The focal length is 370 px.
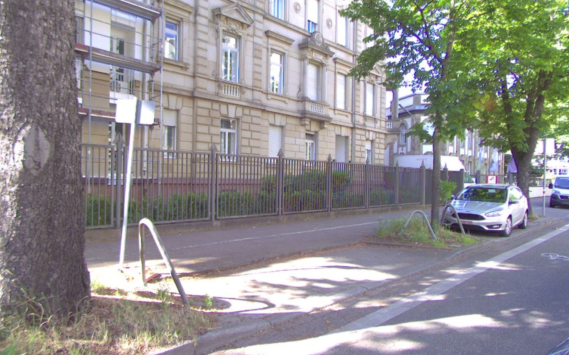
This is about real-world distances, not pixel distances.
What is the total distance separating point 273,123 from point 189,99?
5300mm

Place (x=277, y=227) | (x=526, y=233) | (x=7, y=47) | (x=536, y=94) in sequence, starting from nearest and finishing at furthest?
(x=7, y=47)
(x=277, y=227)
(x=526, y=233)
(x=536, y=94)

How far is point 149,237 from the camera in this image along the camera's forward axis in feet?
26.0

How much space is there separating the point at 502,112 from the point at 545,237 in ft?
34.4

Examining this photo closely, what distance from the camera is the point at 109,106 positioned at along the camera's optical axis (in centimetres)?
1400

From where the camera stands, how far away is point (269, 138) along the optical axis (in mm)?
19295

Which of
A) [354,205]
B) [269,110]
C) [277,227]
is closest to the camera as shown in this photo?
[277,227]

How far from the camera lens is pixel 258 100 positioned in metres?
18.5

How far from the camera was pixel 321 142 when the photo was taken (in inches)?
885

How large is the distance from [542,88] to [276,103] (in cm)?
1133

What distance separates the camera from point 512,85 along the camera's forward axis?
18.3 meters

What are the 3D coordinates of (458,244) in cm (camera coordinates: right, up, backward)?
(405, -150, -904)

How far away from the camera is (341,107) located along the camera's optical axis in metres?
23.9

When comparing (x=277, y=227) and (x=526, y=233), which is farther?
(x=526, y=233)

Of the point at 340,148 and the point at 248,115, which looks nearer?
the point at 248,115

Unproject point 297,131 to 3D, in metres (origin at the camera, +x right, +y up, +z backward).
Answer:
(0.69, 2.48, -20.91)

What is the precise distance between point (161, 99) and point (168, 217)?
595 cm

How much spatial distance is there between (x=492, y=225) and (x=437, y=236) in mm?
3110

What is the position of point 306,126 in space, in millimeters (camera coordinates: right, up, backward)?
(1211, 2794, -21474)

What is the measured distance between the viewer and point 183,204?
9296 millimetres

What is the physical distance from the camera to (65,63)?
3.01m

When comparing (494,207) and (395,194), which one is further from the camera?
(395,194)

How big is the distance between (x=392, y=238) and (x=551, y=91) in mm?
10935
